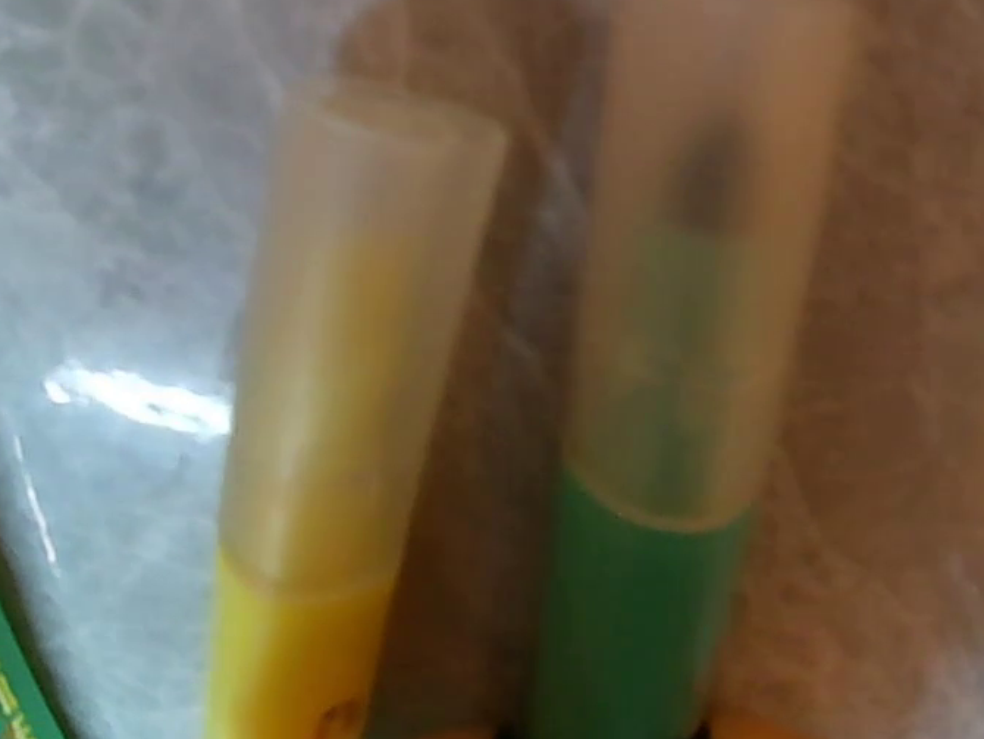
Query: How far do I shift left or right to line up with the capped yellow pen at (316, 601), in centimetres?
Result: Close to 2.2 cm left.
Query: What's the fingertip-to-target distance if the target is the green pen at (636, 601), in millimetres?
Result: About 26 mm.
